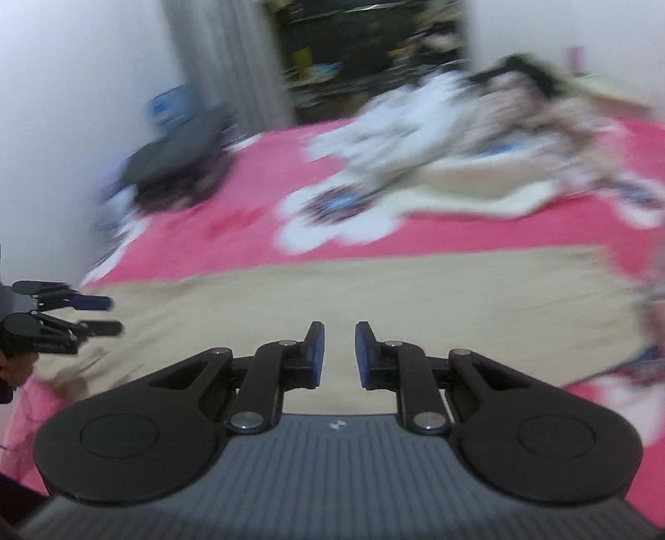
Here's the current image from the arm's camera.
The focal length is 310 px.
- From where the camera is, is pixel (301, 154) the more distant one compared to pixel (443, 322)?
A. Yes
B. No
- A
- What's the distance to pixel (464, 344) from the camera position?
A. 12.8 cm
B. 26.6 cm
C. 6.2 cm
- B
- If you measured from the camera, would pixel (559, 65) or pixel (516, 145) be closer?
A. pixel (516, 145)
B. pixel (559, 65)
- A
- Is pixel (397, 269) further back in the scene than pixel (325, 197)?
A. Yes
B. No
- B
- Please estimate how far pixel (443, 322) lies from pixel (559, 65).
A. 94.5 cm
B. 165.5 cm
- B
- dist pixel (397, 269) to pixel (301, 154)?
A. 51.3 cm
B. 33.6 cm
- A
